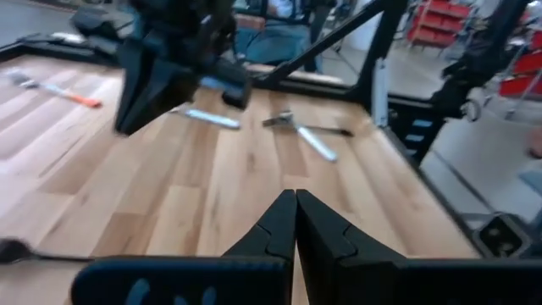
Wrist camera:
[request] Sideways adjustment for the white handle seen at (318, 145) (mm)? No need to be exact.
[reply] 64 right
[request] What's the forward offset of the white handle seen at (318, 145) from the fingertips along the tool axis (mm)? No need to be exact.
[reply] 332
